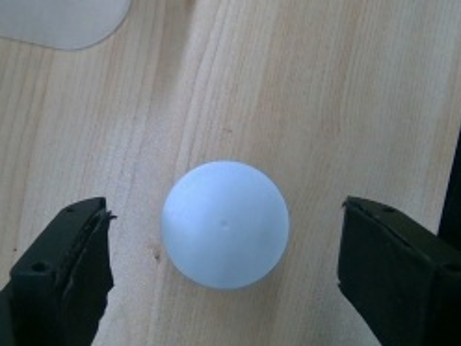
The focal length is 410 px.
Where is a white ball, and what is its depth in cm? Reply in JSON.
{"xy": [223, 224], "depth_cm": 12.6}
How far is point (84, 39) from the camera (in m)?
0.183
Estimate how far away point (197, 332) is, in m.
0.178
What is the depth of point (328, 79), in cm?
17.7
